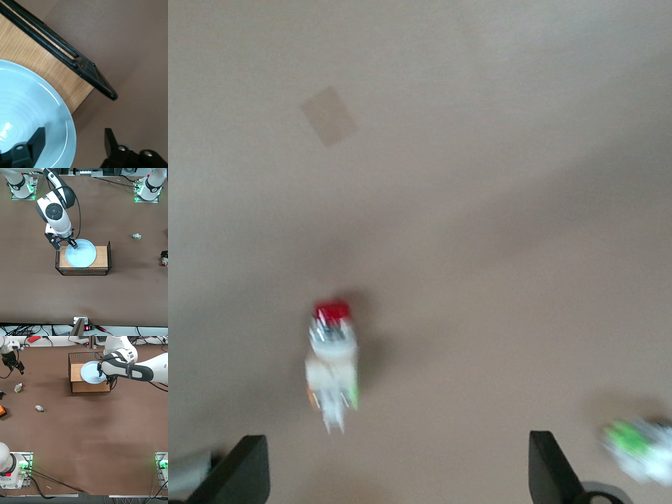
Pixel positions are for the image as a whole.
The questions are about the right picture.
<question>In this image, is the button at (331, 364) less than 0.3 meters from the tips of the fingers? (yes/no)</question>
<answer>Yes.</answer>
